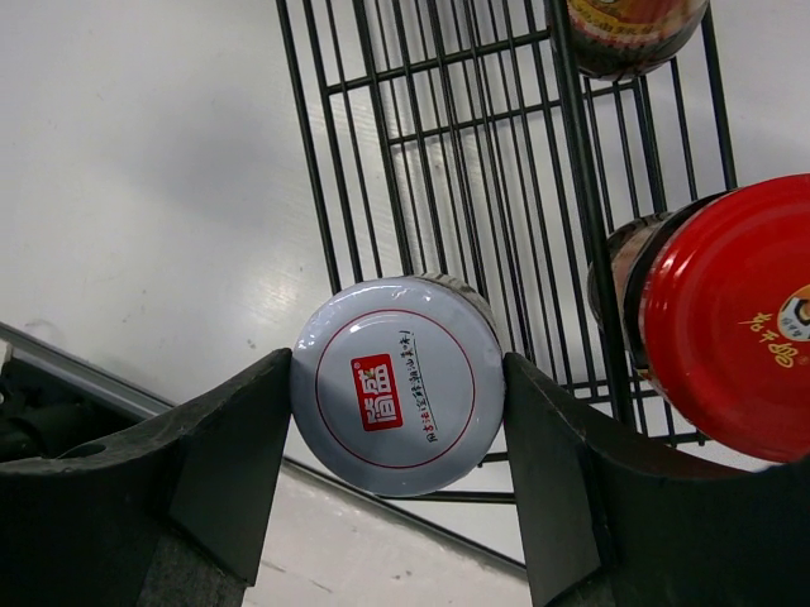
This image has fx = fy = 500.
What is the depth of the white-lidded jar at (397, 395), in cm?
14.4
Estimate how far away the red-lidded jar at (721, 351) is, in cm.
11.7
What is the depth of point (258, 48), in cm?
41.4
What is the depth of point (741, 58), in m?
0.344
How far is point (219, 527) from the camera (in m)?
0.094
